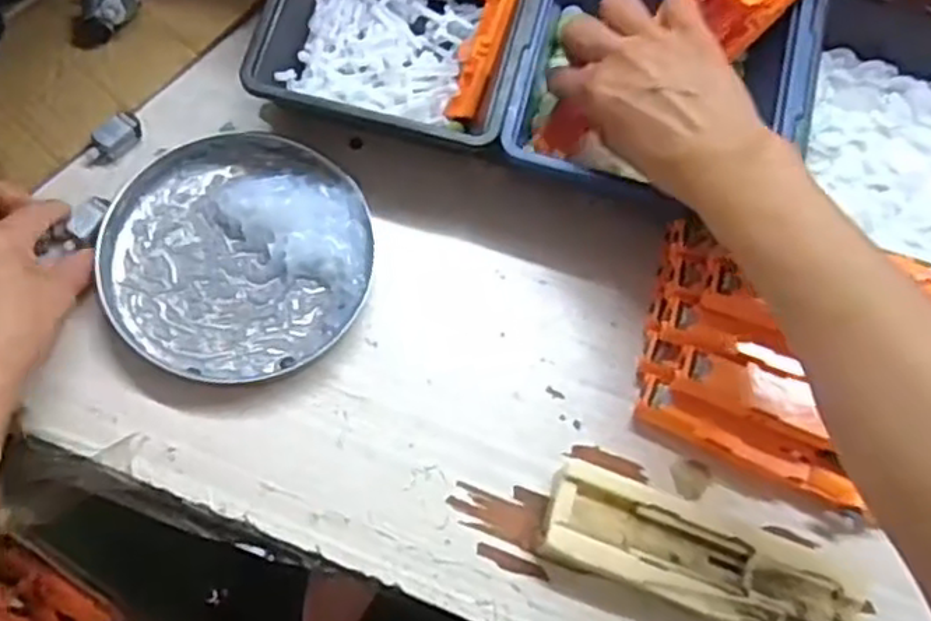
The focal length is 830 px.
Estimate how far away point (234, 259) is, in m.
0.443
